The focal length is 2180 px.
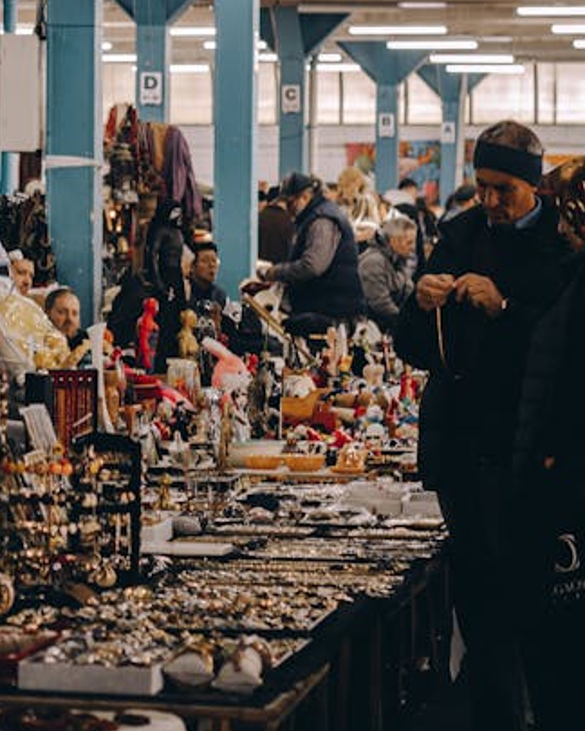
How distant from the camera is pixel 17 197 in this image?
33.3ft

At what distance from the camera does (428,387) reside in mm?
5065

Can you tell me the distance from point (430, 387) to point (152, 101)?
13.3 metres

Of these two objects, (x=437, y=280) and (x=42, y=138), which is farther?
(x=42, y=138)

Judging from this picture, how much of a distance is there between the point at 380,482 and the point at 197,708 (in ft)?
10.5

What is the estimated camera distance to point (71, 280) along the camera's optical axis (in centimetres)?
991

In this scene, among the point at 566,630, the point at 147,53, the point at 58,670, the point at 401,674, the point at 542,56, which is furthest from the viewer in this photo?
the point at 542,56

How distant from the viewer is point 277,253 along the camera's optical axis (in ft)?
49.7

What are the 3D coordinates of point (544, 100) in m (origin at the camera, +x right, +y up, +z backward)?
(3.70, 3.90, -32.12)

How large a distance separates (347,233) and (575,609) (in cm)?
620

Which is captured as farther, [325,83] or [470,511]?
[325,83]

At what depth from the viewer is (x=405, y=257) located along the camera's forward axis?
39.9ft

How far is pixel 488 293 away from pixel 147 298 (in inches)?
179

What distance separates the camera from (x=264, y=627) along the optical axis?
4.51 meters

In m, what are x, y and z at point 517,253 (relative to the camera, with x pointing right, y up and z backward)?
(0.51, 0.26, -5.01)

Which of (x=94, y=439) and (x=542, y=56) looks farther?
(x=542, y=56)

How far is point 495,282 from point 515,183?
230 millimetres

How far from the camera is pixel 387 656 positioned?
18.1ft

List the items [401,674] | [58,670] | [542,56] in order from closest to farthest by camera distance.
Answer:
[58,670] < [401,674] < [542,56]

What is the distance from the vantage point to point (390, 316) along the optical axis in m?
11.7

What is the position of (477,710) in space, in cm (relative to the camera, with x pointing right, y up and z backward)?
(42, -78, -494)

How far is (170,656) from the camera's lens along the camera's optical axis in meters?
4.09

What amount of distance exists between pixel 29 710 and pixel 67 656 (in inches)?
10.8
